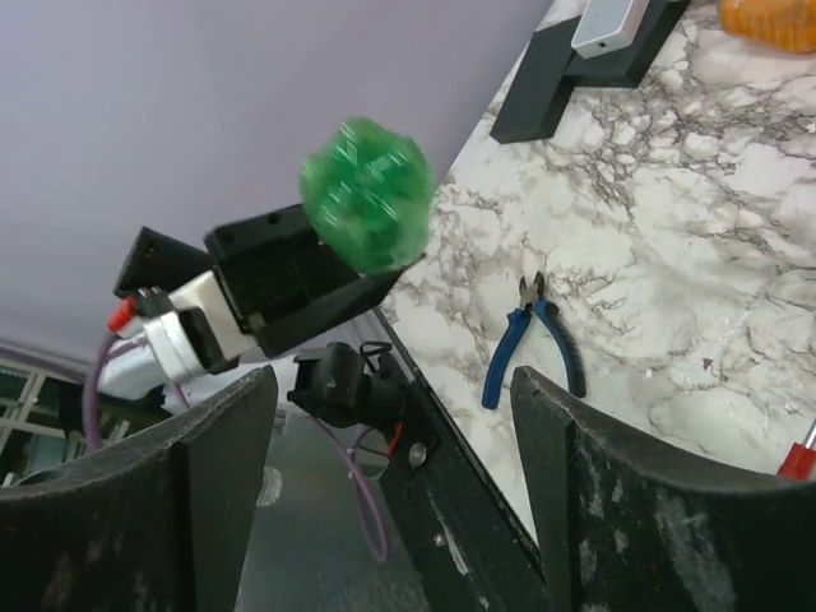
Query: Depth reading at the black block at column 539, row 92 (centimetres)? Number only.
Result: 63
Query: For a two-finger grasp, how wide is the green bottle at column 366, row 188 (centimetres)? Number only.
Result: 6
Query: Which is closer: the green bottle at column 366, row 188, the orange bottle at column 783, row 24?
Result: green bottle
